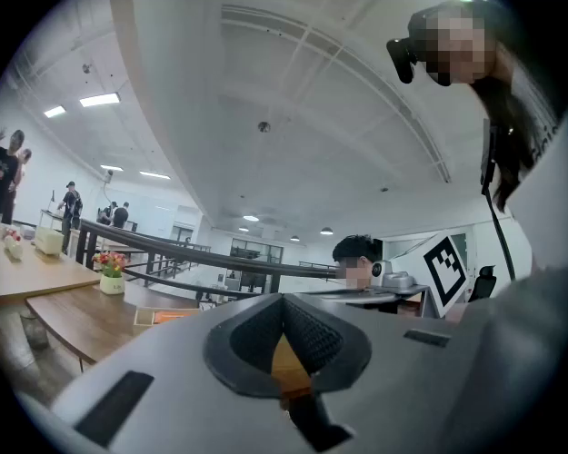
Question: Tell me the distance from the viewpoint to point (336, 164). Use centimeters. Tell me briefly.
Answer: Point (336, 164) is at a depth of 274.0 cm.

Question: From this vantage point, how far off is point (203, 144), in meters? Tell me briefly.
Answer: Looking through the camera, point (203, 144) is about 1.959 m away.

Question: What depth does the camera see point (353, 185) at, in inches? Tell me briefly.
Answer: From the viewpoint of this photo, point (353, 185) is 125.9 in away.

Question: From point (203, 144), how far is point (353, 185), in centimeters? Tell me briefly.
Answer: Measured point to point, point (203, 144) and point (353, 185) are 340.7 cm apart.

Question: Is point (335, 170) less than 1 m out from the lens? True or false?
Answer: False

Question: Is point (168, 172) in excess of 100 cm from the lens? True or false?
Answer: True

